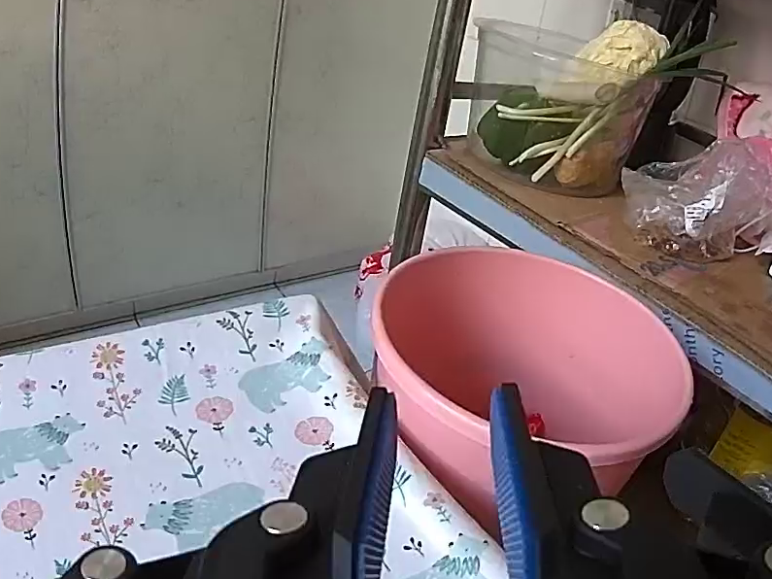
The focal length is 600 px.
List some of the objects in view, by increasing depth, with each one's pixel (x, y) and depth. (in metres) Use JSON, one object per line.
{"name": "pink plastic basin", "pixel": [608, 382], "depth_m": 0.479}
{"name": "white cauliflower", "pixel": [625, 50], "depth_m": 0.598}
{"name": "clear plastic container", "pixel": [547, 117], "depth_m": 0.611}

